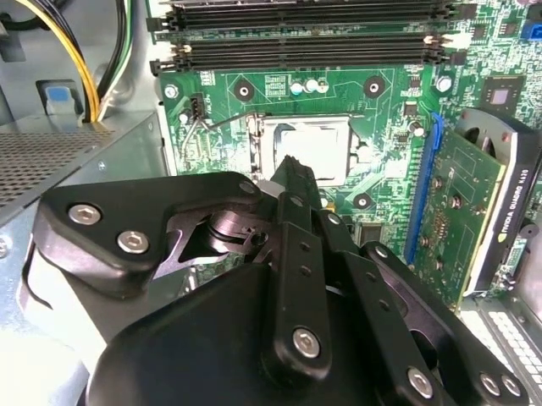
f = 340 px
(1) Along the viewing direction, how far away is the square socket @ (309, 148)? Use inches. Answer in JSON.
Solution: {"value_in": 8.1}
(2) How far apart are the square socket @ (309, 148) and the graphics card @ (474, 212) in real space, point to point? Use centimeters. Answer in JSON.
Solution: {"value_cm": 9.6}
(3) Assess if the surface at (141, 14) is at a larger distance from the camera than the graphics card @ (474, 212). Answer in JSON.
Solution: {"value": true}
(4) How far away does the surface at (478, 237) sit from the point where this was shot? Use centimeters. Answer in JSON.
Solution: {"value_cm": 15.4}
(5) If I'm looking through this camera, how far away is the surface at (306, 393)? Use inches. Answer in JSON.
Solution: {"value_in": 2.4}
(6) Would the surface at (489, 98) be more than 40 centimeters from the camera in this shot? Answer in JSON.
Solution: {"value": false}
